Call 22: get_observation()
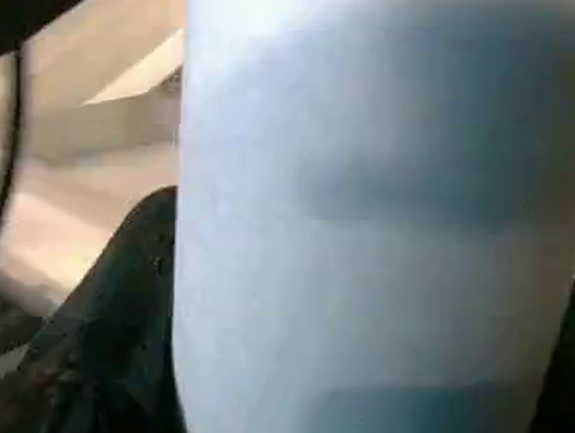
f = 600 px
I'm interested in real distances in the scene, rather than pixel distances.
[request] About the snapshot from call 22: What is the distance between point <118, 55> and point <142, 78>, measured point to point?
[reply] 2.7 centimeters
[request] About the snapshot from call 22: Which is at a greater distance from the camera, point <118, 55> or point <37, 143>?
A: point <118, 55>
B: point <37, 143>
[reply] A: point <118, 55>
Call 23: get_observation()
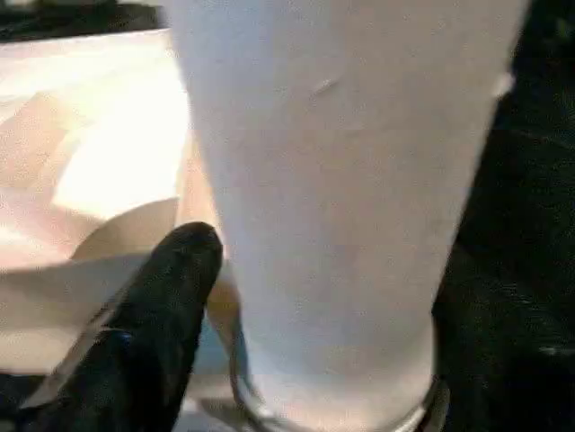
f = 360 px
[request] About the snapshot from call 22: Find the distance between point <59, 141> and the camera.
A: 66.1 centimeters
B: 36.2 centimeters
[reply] B: 36.2 centimeters
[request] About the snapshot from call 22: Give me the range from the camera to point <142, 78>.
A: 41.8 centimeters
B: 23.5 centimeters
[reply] A: 41.8 centimeters
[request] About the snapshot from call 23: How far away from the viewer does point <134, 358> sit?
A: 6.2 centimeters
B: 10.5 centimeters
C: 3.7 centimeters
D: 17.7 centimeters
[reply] A: 6.2 centimeters
